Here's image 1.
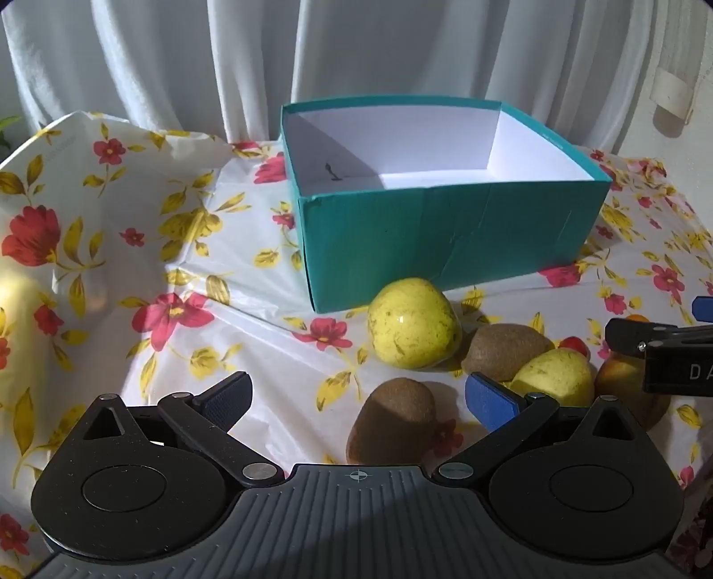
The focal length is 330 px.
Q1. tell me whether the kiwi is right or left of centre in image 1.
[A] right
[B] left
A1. A

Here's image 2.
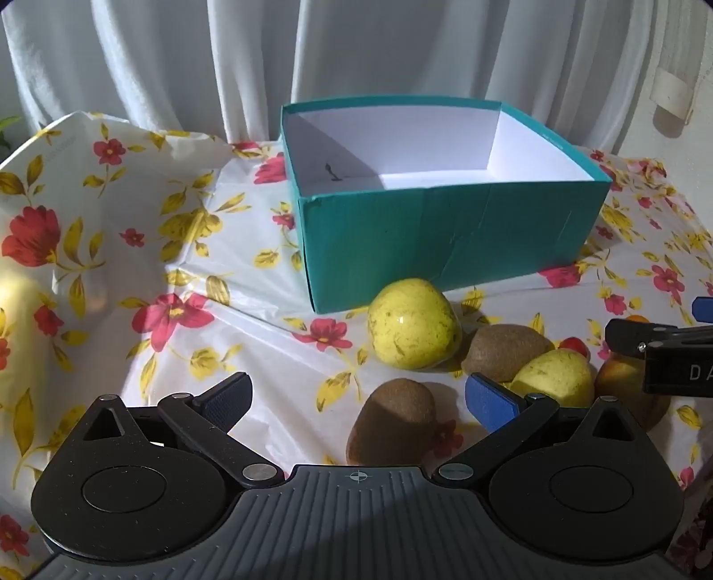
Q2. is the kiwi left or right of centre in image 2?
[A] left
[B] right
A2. B

